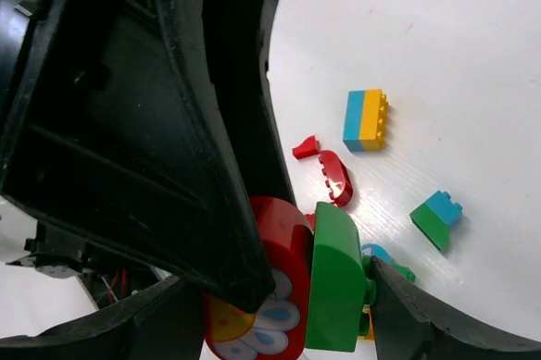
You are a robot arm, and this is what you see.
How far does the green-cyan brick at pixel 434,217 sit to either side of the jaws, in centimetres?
right: 13.3
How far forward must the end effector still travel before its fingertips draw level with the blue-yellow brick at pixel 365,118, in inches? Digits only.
10.7
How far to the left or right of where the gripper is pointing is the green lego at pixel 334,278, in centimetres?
right: 1.6
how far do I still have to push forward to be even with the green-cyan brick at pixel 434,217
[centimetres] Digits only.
15.0
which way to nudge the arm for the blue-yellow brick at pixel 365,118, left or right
right
